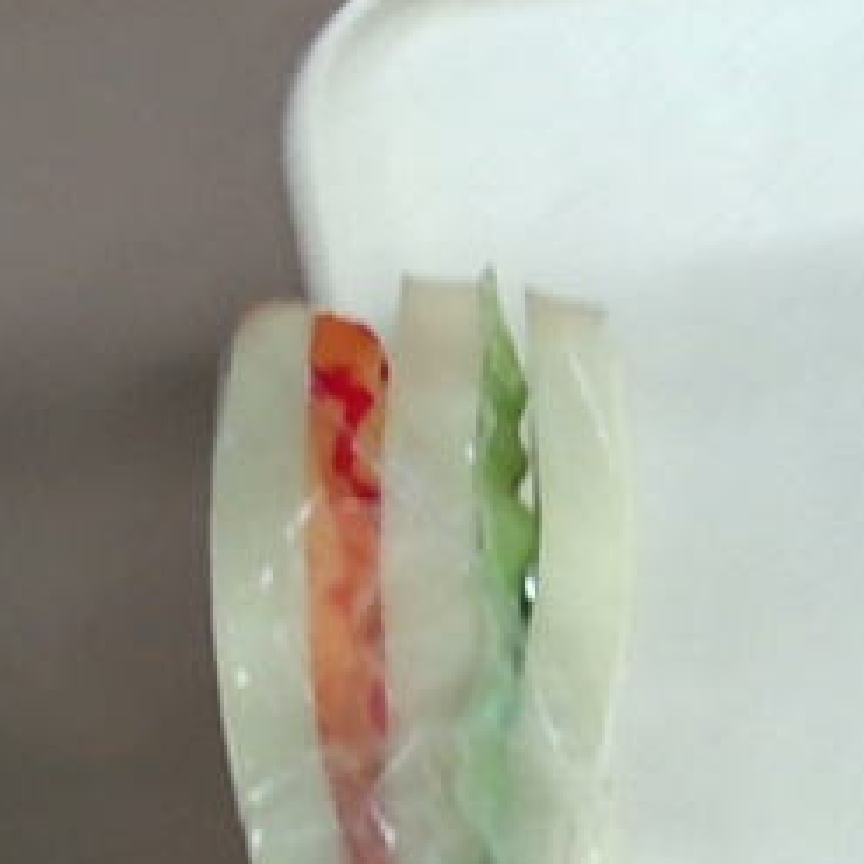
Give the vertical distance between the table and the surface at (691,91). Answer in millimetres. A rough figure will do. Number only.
0
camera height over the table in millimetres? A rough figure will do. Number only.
274
